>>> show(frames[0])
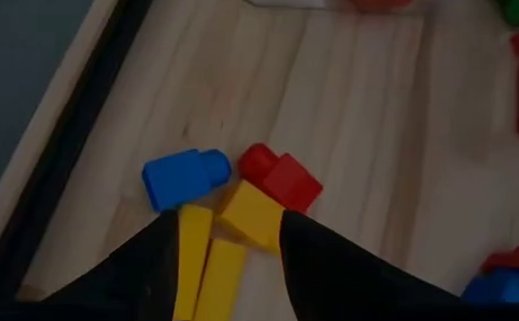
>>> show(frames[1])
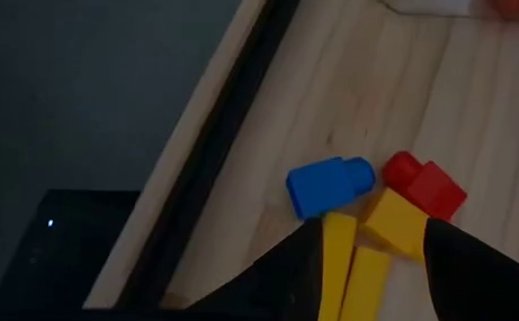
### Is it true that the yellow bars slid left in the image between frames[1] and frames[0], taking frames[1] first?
yes

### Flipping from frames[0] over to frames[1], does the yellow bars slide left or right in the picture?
right

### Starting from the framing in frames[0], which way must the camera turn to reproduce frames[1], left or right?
left

